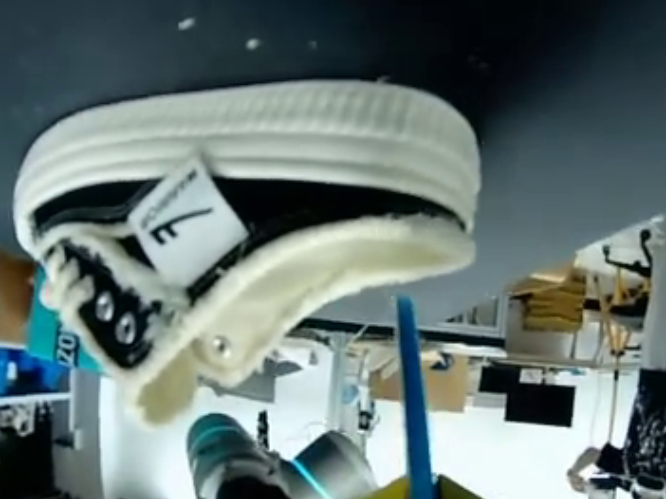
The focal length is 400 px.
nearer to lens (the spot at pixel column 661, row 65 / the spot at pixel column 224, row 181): the spot at pixel column 661, row 65
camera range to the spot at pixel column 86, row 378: 131 in
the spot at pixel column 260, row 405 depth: 128 in
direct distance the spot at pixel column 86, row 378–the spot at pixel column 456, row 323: 145 in
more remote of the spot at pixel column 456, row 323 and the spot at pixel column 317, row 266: the spot at pixel column 456, row 323
